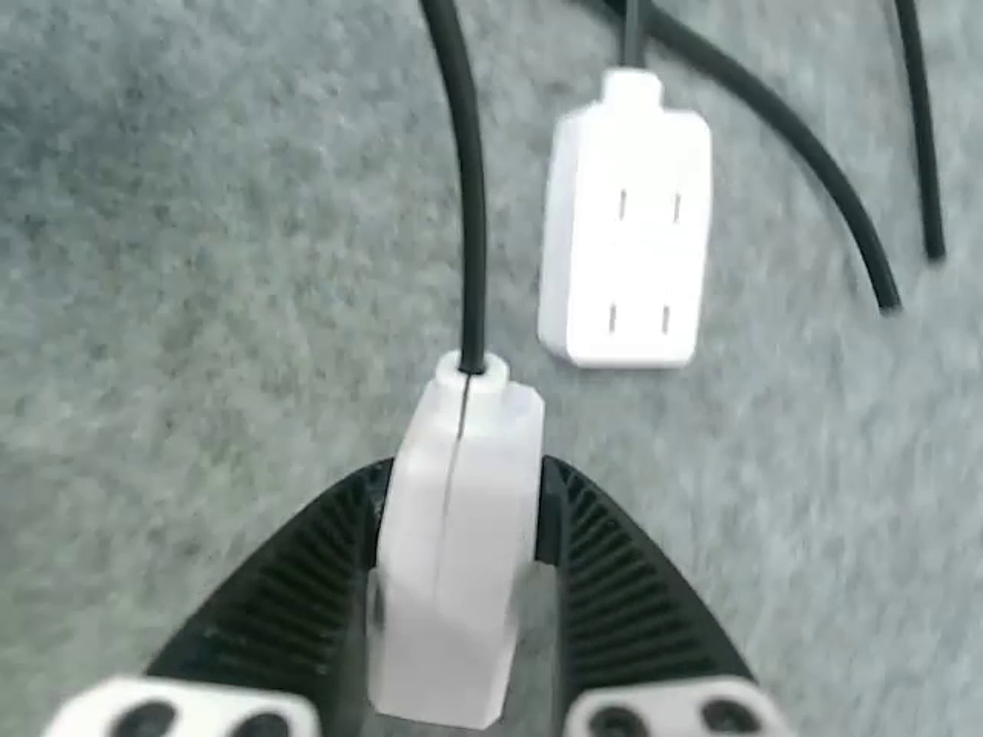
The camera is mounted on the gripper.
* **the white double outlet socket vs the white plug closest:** The white plug.
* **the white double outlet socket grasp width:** 34 millimetres.
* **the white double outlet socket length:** 59 millimetres.
